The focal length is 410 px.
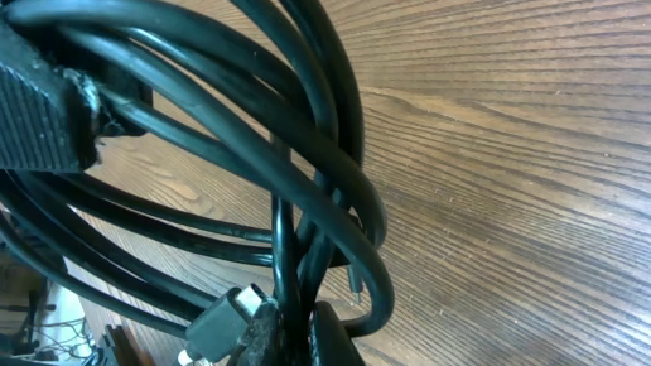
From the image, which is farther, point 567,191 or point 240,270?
point 240,270

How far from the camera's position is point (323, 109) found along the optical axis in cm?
7.5

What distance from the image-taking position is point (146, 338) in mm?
472

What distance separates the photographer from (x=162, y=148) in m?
0.608

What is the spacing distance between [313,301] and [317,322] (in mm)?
10

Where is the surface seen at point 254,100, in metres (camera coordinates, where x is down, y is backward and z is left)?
(-0.014, -0.067, 0.012)

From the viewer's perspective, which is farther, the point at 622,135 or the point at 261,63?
the point at 622,135

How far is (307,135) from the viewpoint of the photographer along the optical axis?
7.2 cm

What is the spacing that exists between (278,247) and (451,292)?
0.627 ft

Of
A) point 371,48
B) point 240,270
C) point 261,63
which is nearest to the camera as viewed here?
point 261,63

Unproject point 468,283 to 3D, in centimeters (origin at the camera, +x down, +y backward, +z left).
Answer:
(5.9, -24.7, -8.4)

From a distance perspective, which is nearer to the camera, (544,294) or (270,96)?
(270,96)

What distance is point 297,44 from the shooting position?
7.0 cm

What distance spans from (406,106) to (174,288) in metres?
0.243

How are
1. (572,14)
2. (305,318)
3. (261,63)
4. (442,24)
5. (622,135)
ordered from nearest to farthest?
(261,63) < (305,318) < (622,135) < (572,14) < (442,24)

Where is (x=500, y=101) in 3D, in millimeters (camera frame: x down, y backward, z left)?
(-53, -266, -112)

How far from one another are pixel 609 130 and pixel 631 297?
8.5cm

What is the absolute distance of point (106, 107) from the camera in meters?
0.059

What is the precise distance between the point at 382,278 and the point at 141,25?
0.065m

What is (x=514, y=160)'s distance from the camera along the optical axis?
24.9cm

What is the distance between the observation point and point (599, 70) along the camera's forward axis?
232 mm

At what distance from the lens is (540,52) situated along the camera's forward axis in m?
0.258

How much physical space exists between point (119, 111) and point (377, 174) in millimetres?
265
